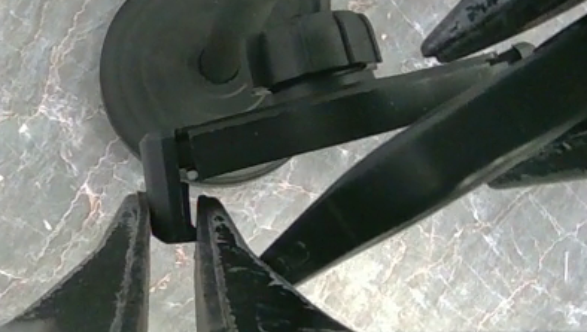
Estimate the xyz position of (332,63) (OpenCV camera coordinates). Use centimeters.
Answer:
(0.8, -2.3, 14.4)

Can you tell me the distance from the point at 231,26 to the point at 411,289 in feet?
0.556

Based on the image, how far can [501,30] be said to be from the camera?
87mm

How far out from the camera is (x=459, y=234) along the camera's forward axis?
0.342 m

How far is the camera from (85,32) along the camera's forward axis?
12.08 inches

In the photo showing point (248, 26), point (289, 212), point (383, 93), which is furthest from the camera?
point (289, 212)

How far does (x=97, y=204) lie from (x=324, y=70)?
18.9cm

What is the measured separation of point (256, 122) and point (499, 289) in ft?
0.817

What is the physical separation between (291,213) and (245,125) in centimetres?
19.5

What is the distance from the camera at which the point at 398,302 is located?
330mm

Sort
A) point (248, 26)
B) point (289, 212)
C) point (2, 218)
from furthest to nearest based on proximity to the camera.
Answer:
point (289, 212)
point (2, 218)
point (248, 26)

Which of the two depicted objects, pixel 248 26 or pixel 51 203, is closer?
pixel 248 26

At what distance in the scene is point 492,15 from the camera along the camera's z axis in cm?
8.6

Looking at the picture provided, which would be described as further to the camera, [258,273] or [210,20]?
[210,20]

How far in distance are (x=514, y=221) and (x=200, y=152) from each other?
0.850 feet

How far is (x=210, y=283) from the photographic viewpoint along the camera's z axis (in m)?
0.093

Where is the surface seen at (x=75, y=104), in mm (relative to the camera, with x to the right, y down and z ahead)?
(-106, -30, 302)

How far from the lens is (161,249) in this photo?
1.002 feet

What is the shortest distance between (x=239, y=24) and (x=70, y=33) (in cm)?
12.0

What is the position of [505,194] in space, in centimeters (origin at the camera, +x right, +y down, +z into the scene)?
(10.6, 1.4, 35.1)

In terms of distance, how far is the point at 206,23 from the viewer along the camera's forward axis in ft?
1.009

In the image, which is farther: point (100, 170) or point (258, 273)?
point (100, 170)

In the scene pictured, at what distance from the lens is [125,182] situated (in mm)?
304
